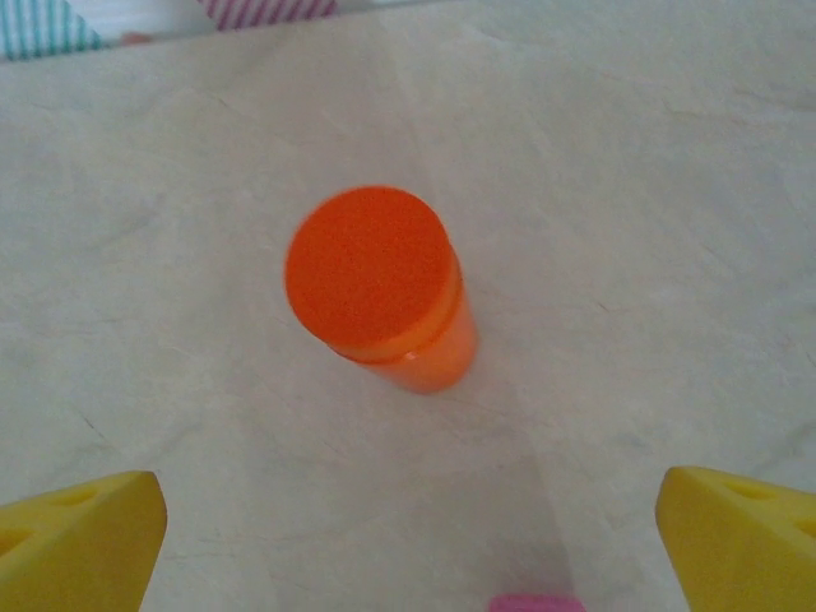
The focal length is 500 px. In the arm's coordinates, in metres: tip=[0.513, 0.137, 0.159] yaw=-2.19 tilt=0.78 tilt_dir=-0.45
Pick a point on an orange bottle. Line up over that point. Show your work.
Orange bottle: at (375, 286)
Spot straight below the gripper: (463, 479)
Error right in the picture ≈ -0.014 m
Error up in the picture ≈ 0.054 m
Picture right, in the arm's axes = (cos(yaw), sin(yaw)) = (cos(-2.19), sin(-2.19)) = (-0.580, -0.814)
Picture up, in the arm's axes = (-sin(yaw), cos(yaw)) = (0.814, -0.580)
Move = error right × picture right + error up × picture up = -0.014 × (-0.580, -0.814) + 0.054 × (0.814, -0.580) = (0.052, -0.020) m
Target = tip + move = (0.513, 0.137) + (0.052, -0.020) = (0.565, 0.117) m
Distance to move = √(0.052² + (-0.020)²) = 0.056 m
Already lined up (within 0.02 m)? 0.056 ≥ 0.02, so no
